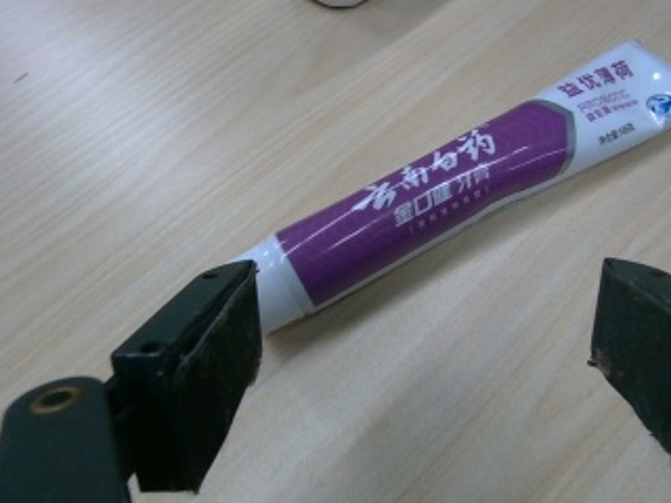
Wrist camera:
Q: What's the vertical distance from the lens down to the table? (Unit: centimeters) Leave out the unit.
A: 15.0
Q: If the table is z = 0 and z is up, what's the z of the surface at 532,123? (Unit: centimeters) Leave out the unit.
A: 2.6
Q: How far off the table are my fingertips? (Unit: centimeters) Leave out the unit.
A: 4.7
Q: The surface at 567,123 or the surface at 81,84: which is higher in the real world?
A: surface at 567,123
